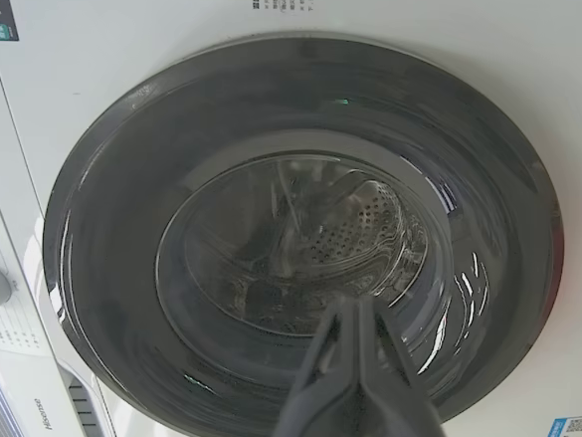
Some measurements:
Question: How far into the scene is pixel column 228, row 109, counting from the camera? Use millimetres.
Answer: around 369 millimetres

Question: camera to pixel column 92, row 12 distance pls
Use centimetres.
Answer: around 36.6 centimetres

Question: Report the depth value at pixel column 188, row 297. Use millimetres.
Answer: around 520 millimetres

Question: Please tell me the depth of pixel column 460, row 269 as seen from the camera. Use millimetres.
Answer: around 461 millimetres

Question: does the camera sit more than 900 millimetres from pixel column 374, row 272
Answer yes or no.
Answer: no

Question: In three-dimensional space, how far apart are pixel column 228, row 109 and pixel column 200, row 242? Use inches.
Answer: around 6.9 inches

